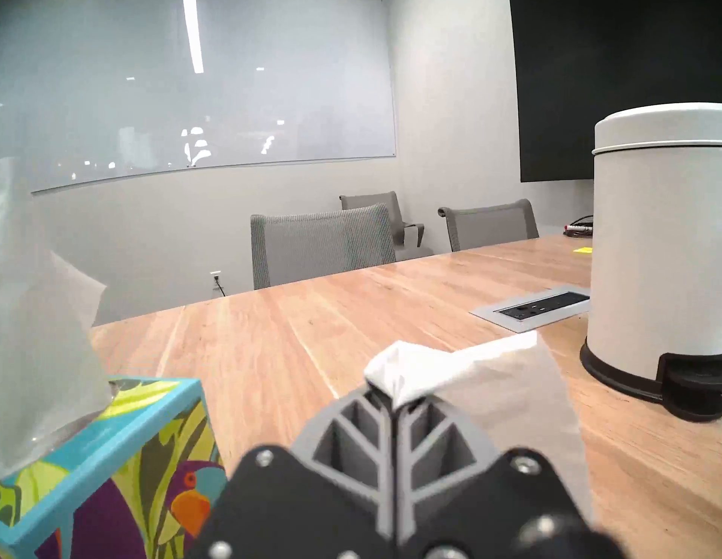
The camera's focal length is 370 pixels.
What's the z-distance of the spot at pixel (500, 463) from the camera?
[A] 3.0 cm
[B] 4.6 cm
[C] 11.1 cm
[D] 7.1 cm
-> [D] 7.1 cm
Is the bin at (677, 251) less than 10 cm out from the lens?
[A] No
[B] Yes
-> [A] No
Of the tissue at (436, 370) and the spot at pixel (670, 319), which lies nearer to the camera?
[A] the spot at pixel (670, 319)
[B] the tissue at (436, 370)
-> [B] the tissue at (436, 370)
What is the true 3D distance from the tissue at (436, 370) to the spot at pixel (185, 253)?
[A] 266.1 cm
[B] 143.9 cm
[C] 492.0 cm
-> [A] 266.1 cm
